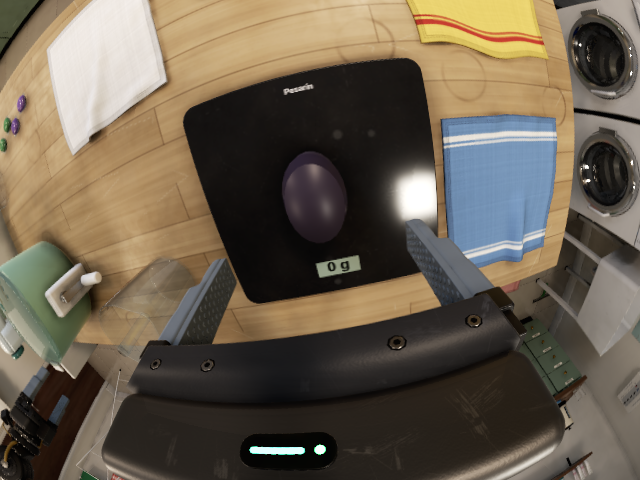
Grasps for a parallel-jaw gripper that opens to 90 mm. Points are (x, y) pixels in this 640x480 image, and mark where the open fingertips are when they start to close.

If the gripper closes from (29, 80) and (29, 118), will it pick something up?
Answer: No

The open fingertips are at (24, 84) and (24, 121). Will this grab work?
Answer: Yes

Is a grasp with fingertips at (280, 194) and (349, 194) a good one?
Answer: Yes

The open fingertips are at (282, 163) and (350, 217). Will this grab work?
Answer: Yes

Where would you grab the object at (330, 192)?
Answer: [[276, 197], [353, 194]]

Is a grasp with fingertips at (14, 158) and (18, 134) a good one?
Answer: No

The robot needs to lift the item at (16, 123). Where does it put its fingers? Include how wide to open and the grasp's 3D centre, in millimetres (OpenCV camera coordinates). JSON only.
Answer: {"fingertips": [[17, 114], [17, 139]], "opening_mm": 58, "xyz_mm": [-662, -248, 223]}

